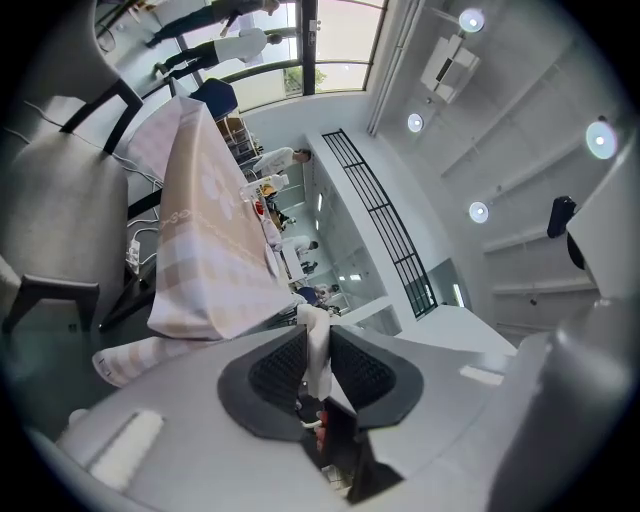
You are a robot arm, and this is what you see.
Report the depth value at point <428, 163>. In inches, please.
about 138.5 in
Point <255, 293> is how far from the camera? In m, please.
about 0.329 m
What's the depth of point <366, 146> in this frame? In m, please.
about 4.042 m
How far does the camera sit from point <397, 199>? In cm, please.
about 373.9 cm
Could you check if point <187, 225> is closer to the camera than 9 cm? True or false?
false
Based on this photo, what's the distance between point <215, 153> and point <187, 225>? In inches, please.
about 12.6 in
